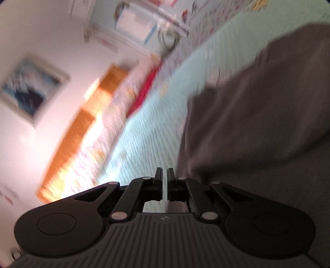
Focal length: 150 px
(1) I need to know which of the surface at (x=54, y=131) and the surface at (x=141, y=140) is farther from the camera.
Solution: surface at (x=54, y=131)
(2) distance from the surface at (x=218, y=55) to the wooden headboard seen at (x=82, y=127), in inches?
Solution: 51.7
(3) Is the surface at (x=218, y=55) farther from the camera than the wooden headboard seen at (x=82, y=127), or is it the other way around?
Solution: wooden headboard seen at (x=82, y=127)
